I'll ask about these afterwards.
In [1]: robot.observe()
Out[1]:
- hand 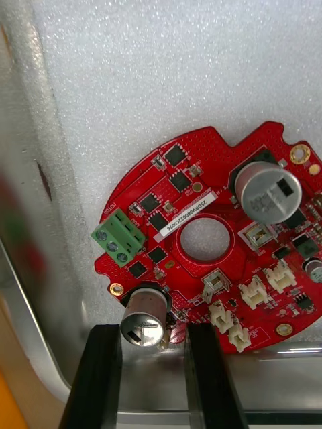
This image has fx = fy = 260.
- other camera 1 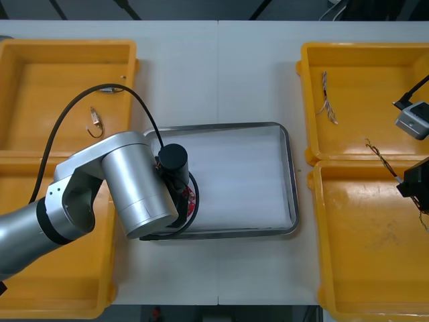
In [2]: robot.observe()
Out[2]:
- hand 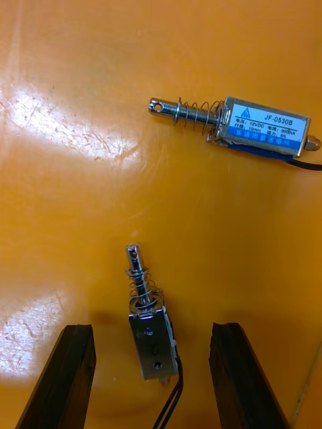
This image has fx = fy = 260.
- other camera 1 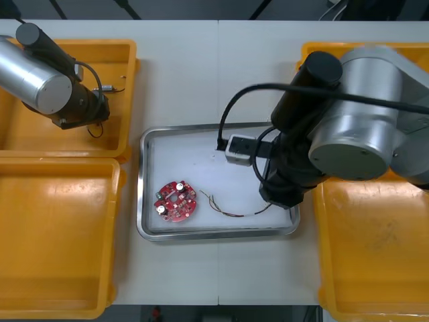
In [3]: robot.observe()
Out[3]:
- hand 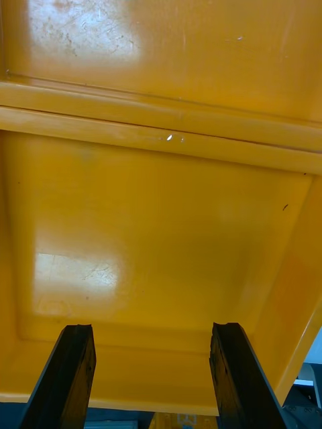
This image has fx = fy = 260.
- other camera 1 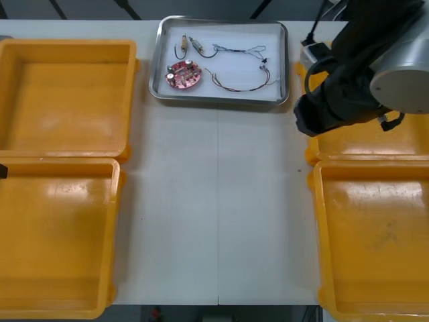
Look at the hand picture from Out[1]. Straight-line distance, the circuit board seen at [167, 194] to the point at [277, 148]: 3.9 centimetres.
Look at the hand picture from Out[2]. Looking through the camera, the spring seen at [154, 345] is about 10.0 centimetres away.
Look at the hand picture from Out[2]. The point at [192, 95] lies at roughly 10.0 centimetres from the camera.
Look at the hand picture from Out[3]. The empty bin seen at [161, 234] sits 28.1 centimetres from the camera.
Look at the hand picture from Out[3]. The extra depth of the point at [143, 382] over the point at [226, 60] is 9.3 centimetres.
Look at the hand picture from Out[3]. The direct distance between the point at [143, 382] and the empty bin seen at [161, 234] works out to 18.5 centimetres.
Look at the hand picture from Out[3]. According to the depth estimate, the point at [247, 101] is 23.2 centimetres from the camera.
